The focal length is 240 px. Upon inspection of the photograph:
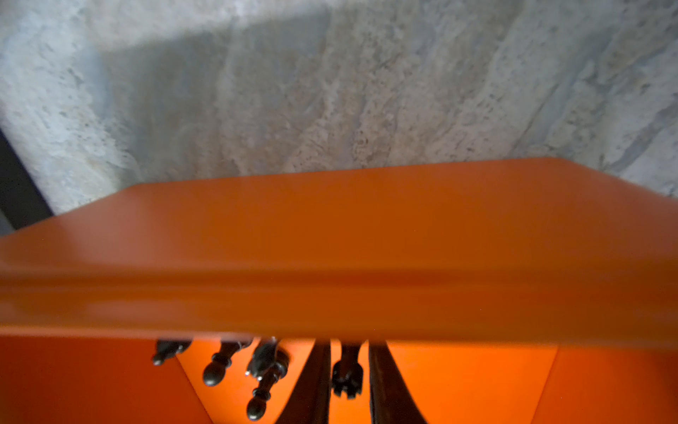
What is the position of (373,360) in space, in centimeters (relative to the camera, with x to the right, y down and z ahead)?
(0.8, 4.8, 8.0)

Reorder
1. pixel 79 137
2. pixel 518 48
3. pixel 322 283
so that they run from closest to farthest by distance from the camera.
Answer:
1. pixel 322 283
2. pixel 518 48
3. pixel 79 137

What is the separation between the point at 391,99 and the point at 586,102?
5.4 centimetres

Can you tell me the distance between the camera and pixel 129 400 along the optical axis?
0.10m

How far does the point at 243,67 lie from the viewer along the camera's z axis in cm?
7.3

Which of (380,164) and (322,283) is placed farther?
(380,164)

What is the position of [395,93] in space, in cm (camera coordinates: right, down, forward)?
(1.4, -3.2, 7.1)

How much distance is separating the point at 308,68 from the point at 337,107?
1.3 centimetres

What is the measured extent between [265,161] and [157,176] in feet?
0.14

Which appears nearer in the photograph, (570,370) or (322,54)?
(322,54)

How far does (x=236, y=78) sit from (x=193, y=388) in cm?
16.0

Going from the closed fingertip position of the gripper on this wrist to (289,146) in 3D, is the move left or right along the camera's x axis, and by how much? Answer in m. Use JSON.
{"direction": "left", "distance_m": 0.019}

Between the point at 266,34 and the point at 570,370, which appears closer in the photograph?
the point at 266,34

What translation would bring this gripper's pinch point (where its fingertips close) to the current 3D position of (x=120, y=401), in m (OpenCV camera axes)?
(-0.095, 0.025, 0.005)

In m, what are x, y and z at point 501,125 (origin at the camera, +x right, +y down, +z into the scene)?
(0.046, -0.023, 0.072)

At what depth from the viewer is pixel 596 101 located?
0.221ft

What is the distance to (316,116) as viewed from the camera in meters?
0.08

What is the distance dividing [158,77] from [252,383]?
14.1 centimetres

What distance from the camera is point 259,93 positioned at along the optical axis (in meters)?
0.07

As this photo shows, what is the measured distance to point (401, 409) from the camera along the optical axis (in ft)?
0.20

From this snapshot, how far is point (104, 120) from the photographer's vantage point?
0.275 feet

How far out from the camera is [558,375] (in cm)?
10.0

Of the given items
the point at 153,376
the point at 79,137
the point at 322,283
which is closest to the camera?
the point at 322,283

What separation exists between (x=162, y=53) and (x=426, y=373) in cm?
15.6

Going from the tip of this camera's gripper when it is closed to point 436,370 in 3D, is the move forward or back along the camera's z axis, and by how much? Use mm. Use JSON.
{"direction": "forward", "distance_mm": 18}

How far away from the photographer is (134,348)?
0.11m

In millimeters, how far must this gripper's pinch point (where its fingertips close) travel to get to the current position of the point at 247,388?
82
